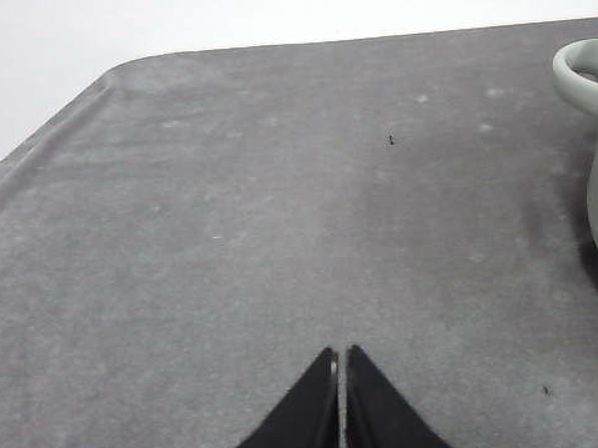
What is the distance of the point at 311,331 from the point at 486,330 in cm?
9.0

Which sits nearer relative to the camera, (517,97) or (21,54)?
(517,97)

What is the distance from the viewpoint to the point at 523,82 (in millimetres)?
533

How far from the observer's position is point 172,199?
0.443m

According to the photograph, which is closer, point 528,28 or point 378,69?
point 378,69

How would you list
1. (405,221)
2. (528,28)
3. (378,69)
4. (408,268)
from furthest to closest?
1. (528,28)
2. (378,69)
3. (405,221)
4. (408,268)

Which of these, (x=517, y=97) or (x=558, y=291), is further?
(x=517, y=97)

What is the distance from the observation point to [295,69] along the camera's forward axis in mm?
666

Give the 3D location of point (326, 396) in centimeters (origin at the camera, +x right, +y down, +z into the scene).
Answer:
(0.5, 3.1, 10.3)

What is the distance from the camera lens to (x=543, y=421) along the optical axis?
0.762ft

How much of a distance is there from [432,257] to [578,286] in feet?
0.269

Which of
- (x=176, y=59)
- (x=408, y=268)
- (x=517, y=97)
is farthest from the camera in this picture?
(x=176, y=59)

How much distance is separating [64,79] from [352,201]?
1.893 ft

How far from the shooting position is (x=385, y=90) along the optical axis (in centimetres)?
56.8

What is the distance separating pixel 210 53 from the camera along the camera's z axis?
76.7 centimetres

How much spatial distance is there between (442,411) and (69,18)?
0.722 m

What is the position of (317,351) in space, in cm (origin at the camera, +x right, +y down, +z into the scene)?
(1.0, 6.5, 28.8)

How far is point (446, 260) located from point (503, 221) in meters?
0.055

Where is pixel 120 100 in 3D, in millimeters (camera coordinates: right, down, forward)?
(-197, -138, 655)

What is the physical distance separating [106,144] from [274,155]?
0.569 feet

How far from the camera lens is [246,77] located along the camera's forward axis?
0.663 m

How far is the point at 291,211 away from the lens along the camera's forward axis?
402 mm

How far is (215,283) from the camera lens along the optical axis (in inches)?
13.64
